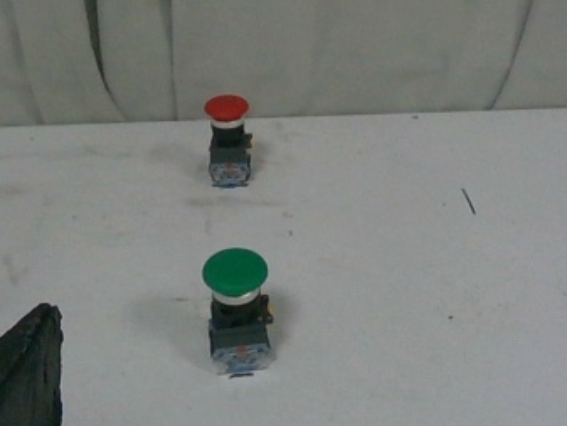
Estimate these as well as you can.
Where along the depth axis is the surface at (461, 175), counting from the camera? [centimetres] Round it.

61 cm

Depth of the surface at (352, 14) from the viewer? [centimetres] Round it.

62 cm

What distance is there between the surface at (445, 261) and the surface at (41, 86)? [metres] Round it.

0.42 m

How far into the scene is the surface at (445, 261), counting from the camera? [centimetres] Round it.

52 cm

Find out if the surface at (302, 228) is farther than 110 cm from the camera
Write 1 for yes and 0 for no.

0

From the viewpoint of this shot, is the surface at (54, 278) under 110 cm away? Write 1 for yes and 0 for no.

1

